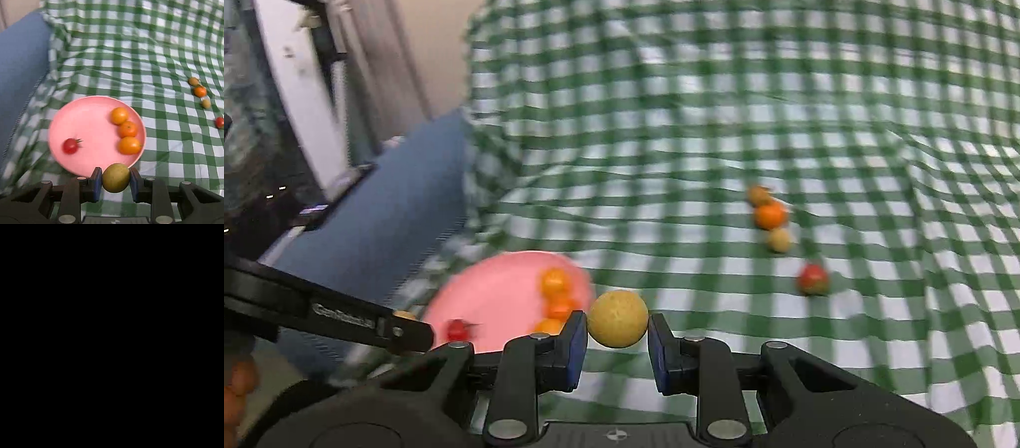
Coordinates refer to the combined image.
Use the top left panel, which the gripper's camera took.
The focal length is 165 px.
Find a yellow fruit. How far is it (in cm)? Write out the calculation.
Pixel: (116, 177)
Opposite edges: (116, 163), (116, 193)
Span in the image = 193 - 163 = 30 px
Physical span: about 2.5 cm
Distance from the camera = focal length * physical span / span in the image = 165 * 2.5 / 30 = 13.8 cm
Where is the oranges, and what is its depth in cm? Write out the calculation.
Pixel: (127, 131)
Opposite edges: (117, 130), (138, 128)
Span in the image = sqrt((138 - 117)^2 + (130 - 128)^2) = 21 px
Physical span: about 4.3 cm
Distance from the camera = focal length * physical span / span in the image = 165 * 4.3 / 21 = 33.8 cm
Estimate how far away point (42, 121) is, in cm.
33.8
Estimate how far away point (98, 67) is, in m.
0.487
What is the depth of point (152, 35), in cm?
53.5
